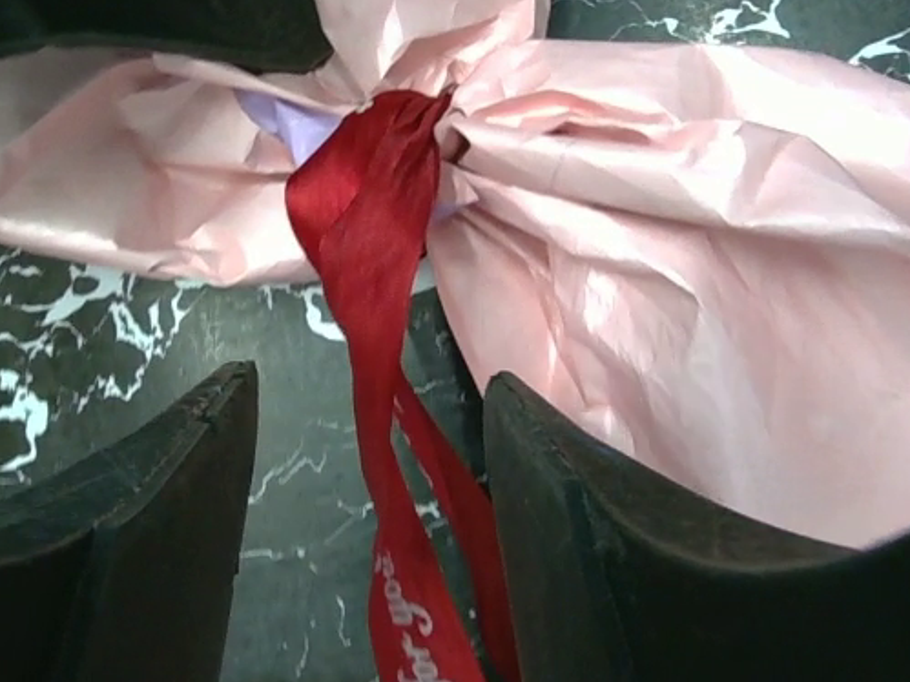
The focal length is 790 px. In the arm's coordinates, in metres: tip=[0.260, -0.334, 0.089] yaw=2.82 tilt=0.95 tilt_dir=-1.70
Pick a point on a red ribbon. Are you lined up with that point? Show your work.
Red ribbon: pixel (363, 188)
Where the gripper would land, going straight down: (437, 364)
Gap right in the image ≈ -0.006 m
Gap up in the image ≈ 0.040 m
Image right, in the arm's axes = (cos(yaw), sin(yaw)) = (cos(2.82), sin(2.82)) = (-0.949, 0.316)
Image up, in the arm's axes = (-sin(yaw), cos(yaw)) = (-0.316, -0.949)
Move = gap right * image right + gap up * image up = -0.006 * (-0.949, 0.316) + 0.040 * (-0.316, -0.949) = (-0.007, -0.040) m
New position = tip + move = (0.260, -0.334) + (-0.007, -0.040) = (0.253, -0.374) m
Length of the move = sqrt((-0.007)^2 + (-0.040)^2) = 0.041 m
Lined up (within 0.02 m)? 0.041 >= 0.02, so no
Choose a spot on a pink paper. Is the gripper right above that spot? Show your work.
Pink paper: pixel (805, 276)
Where the gripper would land, going straight down: (437, 364)
Gap right in the image ≈ 0.080 m
Gap up in the image ≈ 0.020 m
Image right, in the arm's axes = (cos(yaw), sin(yaw)) = (cos(2.82), sin(2.82)) = (-0.949, 0.316)
Image up, in the arm's axes = (-sin(yaw), cos(yaw)) = (-0.316, -0.949)
Move = gap right * image right + gap up * image up = 0.080 * (-0.949, 0.316) + 0.020 * (-0.316, -0.949) = (-0.082, 0.006) m
New position = tip + move = (0.260, -0.334) + (-0.082, 0.006) = (0.178, -0.328) m
Length of the move = sqrt((-0.082)^2 + 0.006^2) = 0.082 m
Lined up (within 0.02 m)? 0.082 >= 0.02, so no
